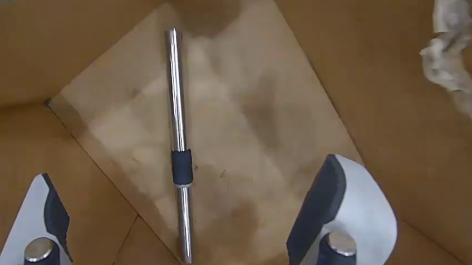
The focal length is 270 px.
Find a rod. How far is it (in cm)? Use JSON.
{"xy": [176, 92], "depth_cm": 23.9}
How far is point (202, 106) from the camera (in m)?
0.252
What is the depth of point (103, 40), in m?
0.214
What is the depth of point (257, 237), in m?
0.291
